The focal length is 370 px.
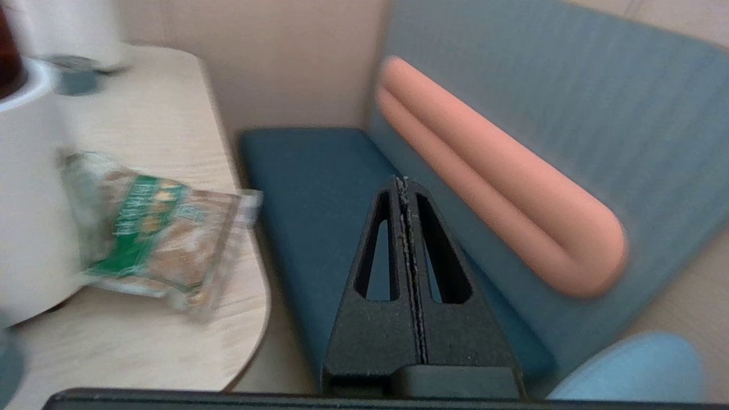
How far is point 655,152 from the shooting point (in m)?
0.632

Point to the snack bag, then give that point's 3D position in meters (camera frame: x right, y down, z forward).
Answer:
(159, 238), at (-0.245, 0.040, 0.434)

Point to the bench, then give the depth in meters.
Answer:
[307, 187], 1.185 meters

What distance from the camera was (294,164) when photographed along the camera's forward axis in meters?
1.280

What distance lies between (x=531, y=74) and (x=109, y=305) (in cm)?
90.1

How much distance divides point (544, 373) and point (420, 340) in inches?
37.36

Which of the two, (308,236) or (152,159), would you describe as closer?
(152,159)

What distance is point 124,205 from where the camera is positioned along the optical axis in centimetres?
44.6

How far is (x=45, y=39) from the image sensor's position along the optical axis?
861mm

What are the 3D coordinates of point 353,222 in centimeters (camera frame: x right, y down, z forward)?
(-3.7, 5.1, 107.2)

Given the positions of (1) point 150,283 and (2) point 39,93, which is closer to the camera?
(2) point 39,93

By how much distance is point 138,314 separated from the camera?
42.5cm

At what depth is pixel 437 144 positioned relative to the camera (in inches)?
45.19

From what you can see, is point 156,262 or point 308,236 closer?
point 156,262

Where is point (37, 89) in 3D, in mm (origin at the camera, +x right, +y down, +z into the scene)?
(-292, -103, 324)

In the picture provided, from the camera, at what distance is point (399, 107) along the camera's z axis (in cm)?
132.0

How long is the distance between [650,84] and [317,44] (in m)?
1.078

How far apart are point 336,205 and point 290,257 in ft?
0.810

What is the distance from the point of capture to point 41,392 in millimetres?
347
